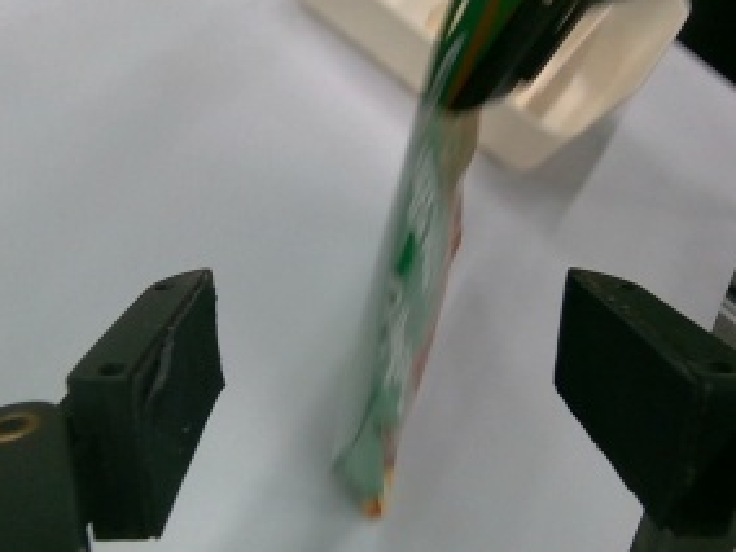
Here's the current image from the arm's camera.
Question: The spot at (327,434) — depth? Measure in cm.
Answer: 27.0

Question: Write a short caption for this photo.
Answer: A blurry green packet and a cream-coloured container are seen between two black gripper fingers above a pale surface.

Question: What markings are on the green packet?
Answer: It has blurry white and darker green markings.

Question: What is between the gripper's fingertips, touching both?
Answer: Nothing; the gripper is open.

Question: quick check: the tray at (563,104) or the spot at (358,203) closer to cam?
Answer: spot at (358,203)

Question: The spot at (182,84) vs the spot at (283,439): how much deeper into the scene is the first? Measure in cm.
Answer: 6.3

